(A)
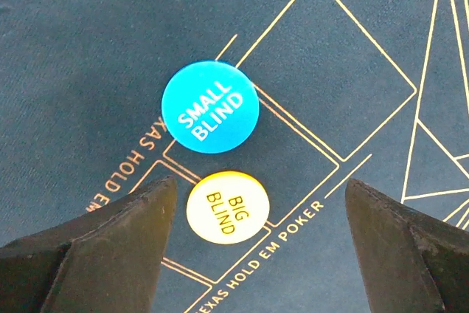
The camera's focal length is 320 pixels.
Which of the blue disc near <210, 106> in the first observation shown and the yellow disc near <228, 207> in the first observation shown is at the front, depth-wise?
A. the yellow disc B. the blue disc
B. the blue disc
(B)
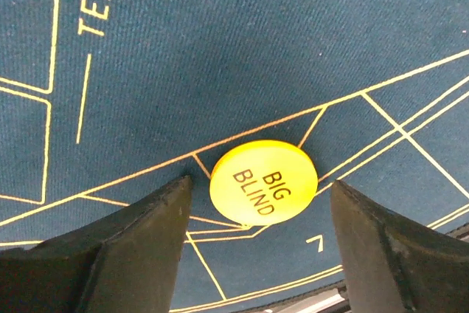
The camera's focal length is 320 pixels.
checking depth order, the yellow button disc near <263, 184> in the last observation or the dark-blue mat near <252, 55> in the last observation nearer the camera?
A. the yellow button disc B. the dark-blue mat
B. the dark-blue mat
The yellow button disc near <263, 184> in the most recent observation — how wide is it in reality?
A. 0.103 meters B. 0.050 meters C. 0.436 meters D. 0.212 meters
B. 0.050 meters
